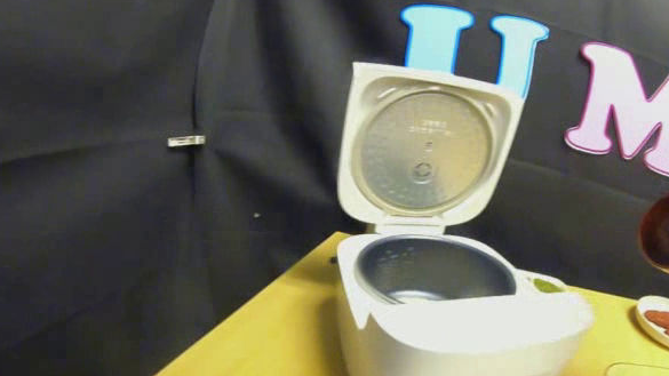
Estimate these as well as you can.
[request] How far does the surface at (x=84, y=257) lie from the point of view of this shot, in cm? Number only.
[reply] 63.1
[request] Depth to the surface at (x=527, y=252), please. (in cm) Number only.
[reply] 74.8
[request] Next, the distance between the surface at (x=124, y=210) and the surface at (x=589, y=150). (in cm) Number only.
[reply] 104.1
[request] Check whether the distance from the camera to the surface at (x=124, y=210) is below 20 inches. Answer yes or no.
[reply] no
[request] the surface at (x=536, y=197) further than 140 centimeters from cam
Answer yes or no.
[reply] no
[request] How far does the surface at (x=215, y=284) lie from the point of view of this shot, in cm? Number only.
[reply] 95.1
